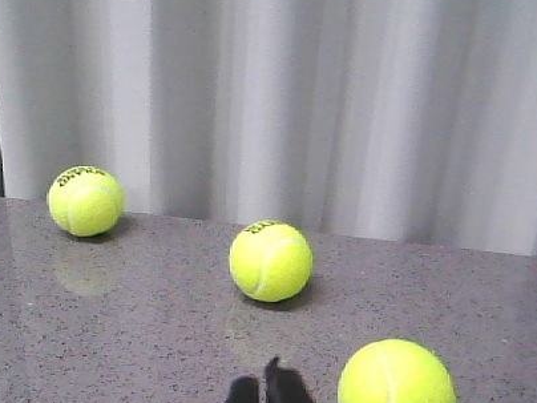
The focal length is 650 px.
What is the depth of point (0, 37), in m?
0.630
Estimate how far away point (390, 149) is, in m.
0.637
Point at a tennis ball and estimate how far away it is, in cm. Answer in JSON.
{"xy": [396, 390], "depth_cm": 35.6}
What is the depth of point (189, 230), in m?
0.653
